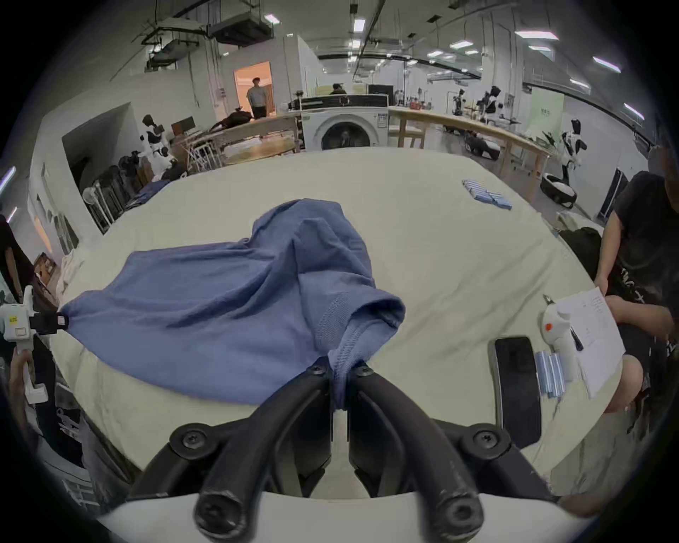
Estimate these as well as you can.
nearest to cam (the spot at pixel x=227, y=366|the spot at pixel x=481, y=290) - The spot at pixel x=227, y=366.
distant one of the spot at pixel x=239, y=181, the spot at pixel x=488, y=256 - The spot at pixel x=239, y=181.
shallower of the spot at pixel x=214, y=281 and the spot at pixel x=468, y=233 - The spot at pixel x=214, y=281.
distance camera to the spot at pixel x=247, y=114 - 118.8 cm.
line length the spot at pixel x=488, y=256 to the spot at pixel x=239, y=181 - 80.3 cm.
